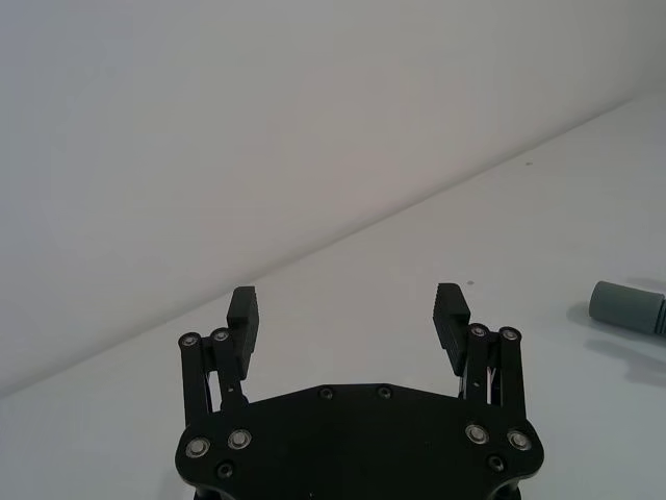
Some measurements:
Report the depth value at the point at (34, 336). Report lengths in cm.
39.1 cm
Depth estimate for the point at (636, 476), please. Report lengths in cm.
21.3 cm
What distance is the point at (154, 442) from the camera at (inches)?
12.3 in
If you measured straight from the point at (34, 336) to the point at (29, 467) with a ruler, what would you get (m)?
0.123 m
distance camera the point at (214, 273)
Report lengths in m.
0.449 m
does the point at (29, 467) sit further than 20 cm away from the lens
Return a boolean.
true
